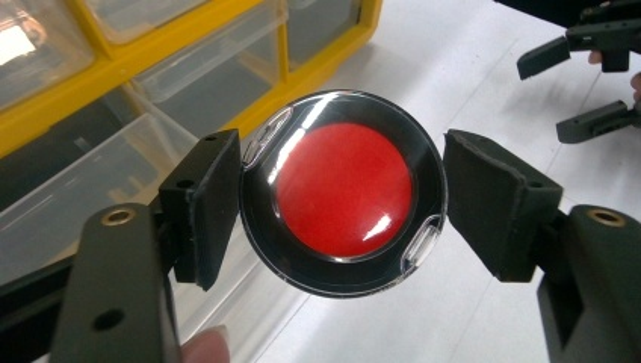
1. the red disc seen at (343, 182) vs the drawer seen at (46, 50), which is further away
the drawer
